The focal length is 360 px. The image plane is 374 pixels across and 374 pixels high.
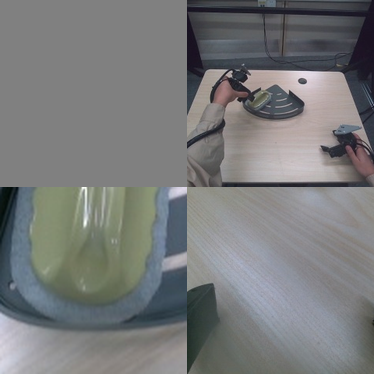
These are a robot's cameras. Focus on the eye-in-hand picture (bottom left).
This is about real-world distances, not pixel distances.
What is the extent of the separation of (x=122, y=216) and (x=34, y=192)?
47 millimetres

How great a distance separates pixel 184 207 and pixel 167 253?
0.097 feet

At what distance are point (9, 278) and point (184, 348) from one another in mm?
109

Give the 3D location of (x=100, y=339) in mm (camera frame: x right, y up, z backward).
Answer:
(4, -34, -207)

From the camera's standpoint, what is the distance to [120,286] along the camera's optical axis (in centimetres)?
17.5

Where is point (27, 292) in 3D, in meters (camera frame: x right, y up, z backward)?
(-0.033, -0.006, -0.182)

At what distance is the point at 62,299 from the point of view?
0.180 metres

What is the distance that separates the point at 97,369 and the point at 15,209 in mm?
102

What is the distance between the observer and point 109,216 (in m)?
0.169

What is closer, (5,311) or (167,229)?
(5,311)

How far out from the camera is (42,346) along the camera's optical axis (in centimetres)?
20.3

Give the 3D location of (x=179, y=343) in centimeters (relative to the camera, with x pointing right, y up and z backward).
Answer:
(5.0, -3.6, -21.2)

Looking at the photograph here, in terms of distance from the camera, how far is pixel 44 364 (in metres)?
0.203

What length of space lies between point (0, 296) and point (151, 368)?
0.094m

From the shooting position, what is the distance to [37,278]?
17.9 cm

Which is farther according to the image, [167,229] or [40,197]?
[167,229]

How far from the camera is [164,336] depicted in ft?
0.695

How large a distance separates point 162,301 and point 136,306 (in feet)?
0.107

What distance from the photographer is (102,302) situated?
0.178m

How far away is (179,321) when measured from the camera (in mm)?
201
